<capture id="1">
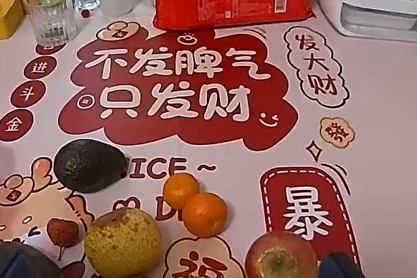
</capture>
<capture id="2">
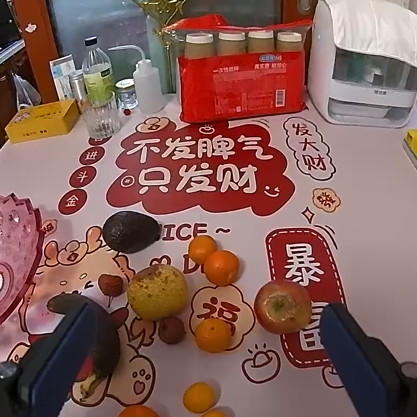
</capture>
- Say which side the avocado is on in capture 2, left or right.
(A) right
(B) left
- B
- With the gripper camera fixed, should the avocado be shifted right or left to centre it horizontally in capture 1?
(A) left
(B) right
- B
